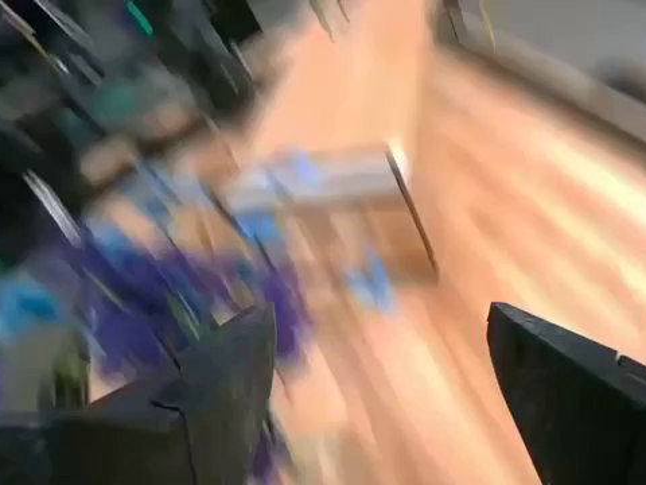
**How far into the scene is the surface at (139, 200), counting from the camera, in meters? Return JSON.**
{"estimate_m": 0.85}

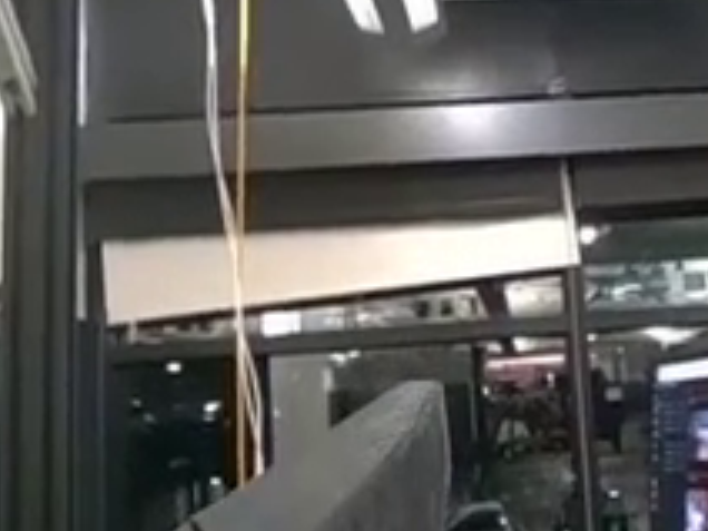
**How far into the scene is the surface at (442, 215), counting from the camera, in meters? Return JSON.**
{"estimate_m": 3.63}

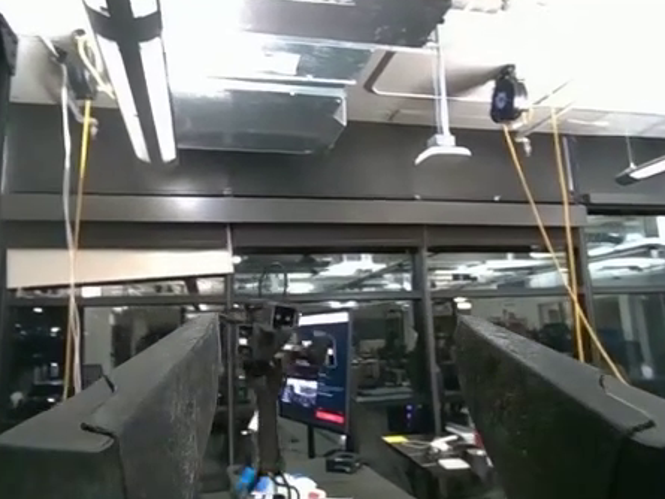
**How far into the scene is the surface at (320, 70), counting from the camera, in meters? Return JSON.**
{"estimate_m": 2.51}

